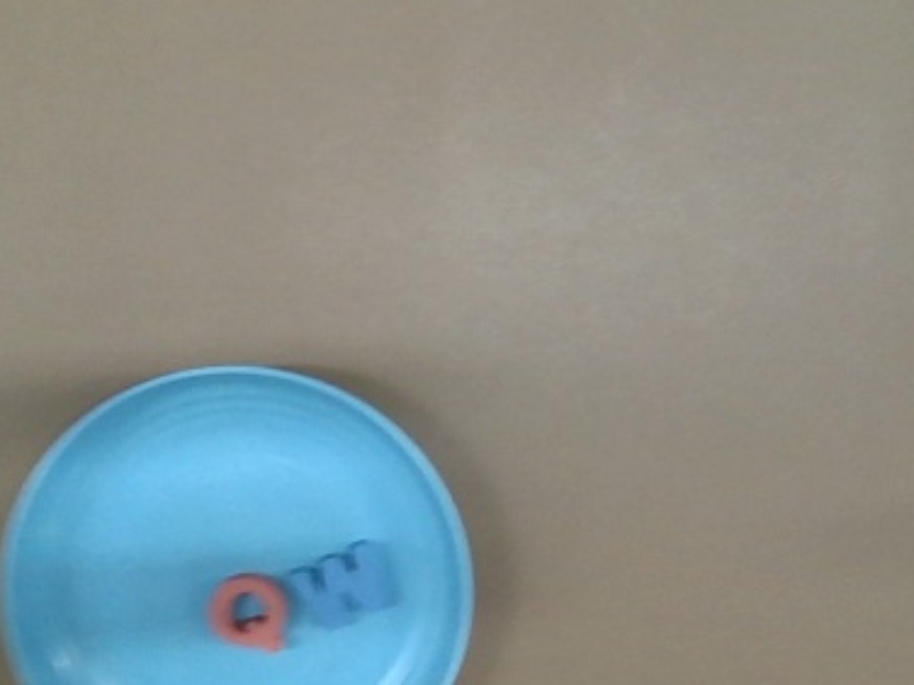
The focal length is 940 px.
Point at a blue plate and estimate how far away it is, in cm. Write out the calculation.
Location: (200, 477)
Endpoints: (1, 591), (472, 591)
Apparent size = 472 − 1 = 471 px
Actual size ≈ 19.9 cm
Depth = focal length × actual size / apparent size = 940 × 19.9 / 471 = 39.7 cm
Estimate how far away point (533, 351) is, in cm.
41.8
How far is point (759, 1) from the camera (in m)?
0.41
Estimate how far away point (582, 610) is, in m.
0.43
